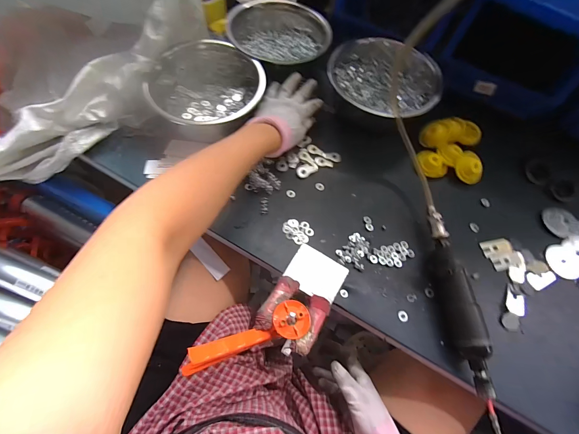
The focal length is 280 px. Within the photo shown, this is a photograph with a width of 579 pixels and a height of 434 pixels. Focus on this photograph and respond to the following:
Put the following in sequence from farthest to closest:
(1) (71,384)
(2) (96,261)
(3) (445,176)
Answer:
(3) (445,176)
(2) (96,261)
(1) (71,384)

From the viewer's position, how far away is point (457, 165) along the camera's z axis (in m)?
0.486

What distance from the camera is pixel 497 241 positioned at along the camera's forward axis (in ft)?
1.476

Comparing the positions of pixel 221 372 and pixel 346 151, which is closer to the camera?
pixel 221 372

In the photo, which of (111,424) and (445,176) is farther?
(445,176)

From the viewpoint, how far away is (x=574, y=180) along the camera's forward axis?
499 mm

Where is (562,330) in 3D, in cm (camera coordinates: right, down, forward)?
(36.5, 15.3, 39.6)

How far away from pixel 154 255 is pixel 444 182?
47.8 centimetres

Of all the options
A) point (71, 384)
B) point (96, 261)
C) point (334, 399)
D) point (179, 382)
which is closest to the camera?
point (71, 384)

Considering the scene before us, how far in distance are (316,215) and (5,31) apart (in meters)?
0.598

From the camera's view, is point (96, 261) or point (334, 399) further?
point (334, 399)

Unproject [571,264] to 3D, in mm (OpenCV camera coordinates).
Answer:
(418, 71, 443)

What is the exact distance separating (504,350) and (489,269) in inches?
4.29

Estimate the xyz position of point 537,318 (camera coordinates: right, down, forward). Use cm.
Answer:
(33.4, 13.8, 39.7)

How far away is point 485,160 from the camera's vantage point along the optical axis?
1.684 feet

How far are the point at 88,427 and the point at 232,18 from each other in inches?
22.18

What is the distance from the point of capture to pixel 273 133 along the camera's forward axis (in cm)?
40.1

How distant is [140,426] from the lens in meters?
0.351

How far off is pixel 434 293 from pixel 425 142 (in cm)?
26.5

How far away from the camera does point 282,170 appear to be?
47.0cm

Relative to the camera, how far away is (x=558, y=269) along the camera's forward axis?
0.439 m

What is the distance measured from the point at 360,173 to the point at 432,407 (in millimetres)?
368

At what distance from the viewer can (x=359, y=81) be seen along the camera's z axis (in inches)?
21.30
